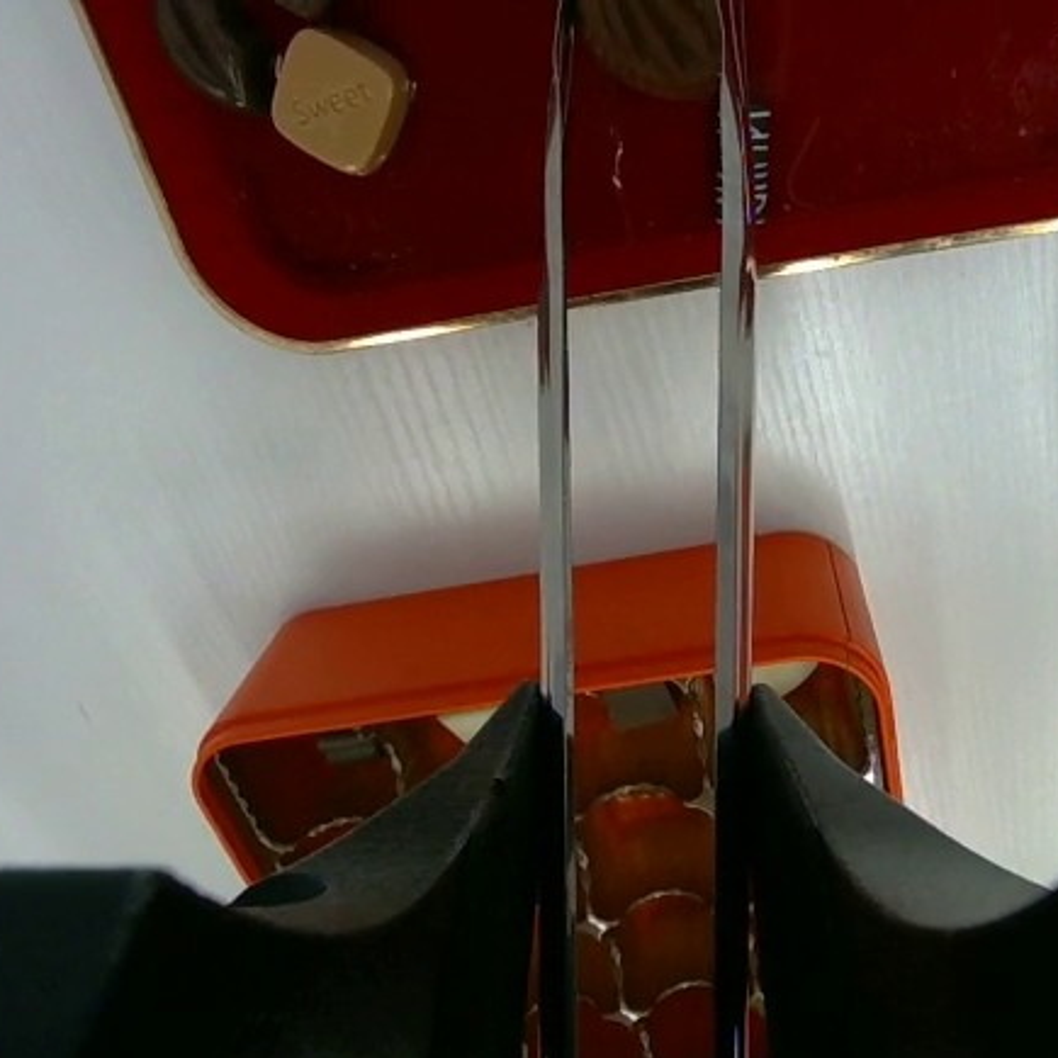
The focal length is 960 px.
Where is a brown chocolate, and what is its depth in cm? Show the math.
Pixel: (653, 37)
Endpoints: (589, 51), (718, 51)
Apparent span = 718 - 589 = 129 px
True span: about 2.8 cm
Distance from the camera = focal length * true span / apparent span = 960 * 2.8 / 129 = 20.8 cm
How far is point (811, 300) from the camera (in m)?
0.24
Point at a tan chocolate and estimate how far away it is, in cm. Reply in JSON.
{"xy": [341, 100], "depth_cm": 20.5}
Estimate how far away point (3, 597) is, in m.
0.29
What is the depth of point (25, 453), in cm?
26.6
